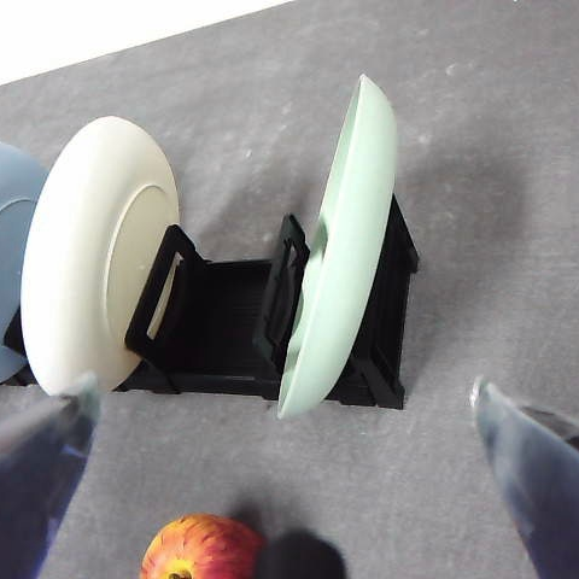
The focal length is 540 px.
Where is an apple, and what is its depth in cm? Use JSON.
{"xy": [202, 545], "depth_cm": 28.8}
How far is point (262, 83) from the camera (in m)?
0.610
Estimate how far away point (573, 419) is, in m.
0.310
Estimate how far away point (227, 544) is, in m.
0.288
